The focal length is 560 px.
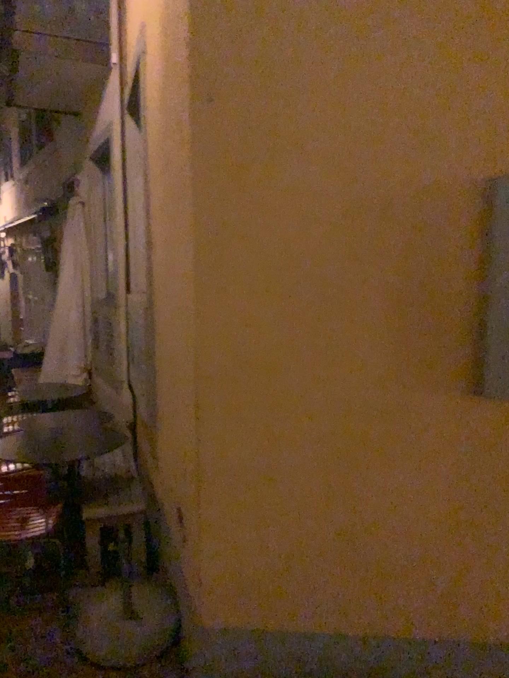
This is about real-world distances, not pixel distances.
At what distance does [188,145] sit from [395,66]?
0.71m

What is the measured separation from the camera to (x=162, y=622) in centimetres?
249

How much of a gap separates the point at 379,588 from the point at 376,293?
1049 millimetres

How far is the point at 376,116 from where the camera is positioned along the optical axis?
5.90 feet

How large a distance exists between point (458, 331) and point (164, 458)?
1.74 m

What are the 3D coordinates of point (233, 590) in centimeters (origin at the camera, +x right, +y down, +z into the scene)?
(-7, 95, 205)

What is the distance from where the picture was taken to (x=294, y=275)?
1.89m

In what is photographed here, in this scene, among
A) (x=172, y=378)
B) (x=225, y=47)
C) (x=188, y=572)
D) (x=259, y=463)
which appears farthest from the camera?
(x=172, y=378)

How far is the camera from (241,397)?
77.2 inches

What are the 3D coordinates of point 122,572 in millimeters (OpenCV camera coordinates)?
(-722, 1322, 3082)

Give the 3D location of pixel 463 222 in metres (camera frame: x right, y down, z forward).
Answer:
(0.68, -0.35, 1.82)

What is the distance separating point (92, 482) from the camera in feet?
11.7

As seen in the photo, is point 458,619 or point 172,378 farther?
point 172,378

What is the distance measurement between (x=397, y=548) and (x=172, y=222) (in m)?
1.76

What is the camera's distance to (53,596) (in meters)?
3.00

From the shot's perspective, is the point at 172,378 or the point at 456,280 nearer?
the point at 456,280

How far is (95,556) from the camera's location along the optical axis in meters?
3.16

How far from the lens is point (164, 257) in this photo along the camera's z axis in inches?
116

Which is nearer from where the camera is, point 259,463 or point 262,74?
point 262,74

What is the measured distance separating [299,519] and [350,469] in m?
0.26

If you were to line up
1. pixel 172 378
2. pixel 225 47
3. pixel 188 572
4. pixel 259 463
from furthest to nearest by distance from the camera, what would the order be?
pixel 172 378 > pixel 188 572 > pixel 259 463 > pixel 225 47

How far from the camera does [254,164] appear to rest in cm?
185

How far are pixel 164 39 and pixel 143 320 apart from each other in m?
1.48
